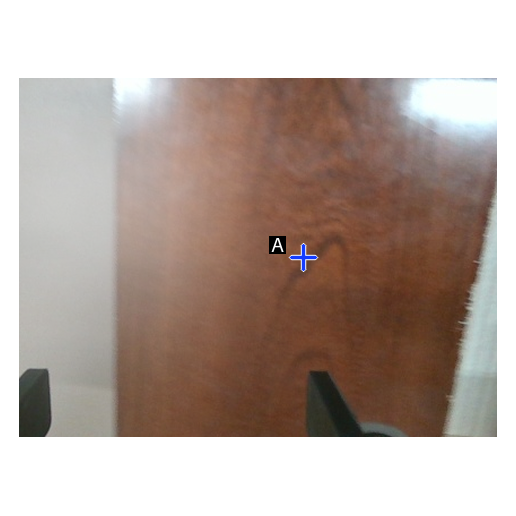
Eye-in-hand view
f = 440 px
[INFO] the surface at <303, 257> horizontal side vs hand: right
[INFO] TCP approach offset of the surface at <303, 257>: 6 inches
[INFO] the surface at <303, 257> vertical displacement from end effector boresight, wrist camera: up by 1 inch
